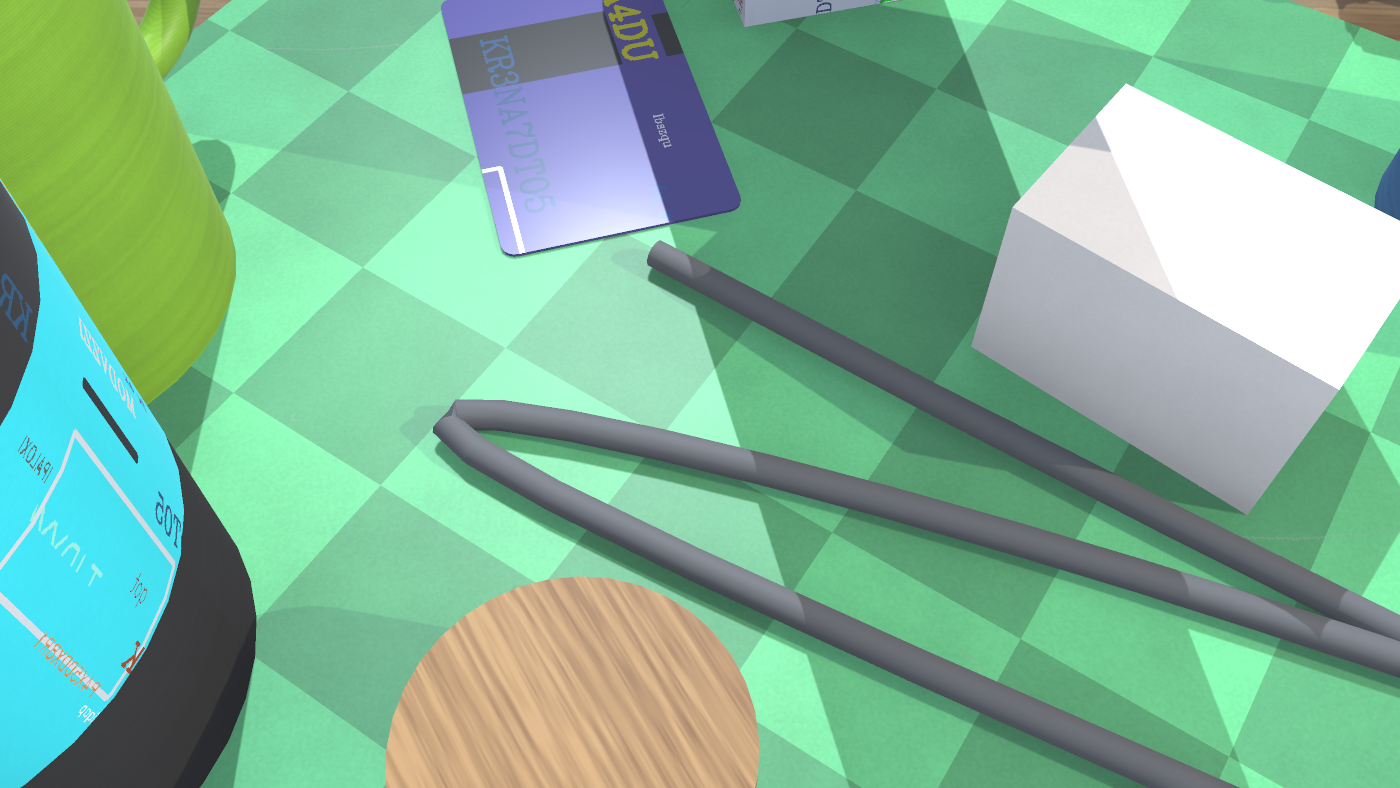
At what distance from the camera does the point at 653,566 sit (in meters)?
0.240

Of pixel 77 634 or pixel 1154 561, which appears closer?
pixel 77 634

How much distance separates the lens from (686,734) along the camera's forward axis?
7.43 inches

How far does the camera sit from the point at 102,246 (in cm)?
22.9

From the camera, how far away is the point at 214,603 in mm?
211

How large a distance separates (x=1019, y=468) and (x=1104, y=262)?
0.046m

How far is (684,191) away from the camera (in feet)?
0.952

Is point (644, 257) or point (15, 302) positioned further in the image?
point (644, 257)

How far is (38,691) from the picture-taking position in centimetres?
16.9

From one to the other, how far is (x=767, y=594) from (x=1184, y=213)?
0.100 metres

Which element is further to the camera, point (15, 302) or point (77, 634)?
point (77, 634)

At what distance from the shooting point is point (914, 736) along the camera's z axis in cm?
22.2

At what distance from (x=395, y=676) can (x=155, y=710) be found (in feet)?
0.141

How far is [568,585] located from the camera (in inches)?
7.95

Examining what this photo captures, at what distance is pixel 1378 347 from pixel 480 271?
187 millimetres

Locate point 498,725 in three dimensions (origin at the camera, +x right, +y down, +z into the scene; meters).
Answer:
(-0.029, 0.048, 0.189)

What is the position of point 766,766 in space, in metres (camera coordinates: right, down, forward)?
(0.011, 0.063, 0.219)
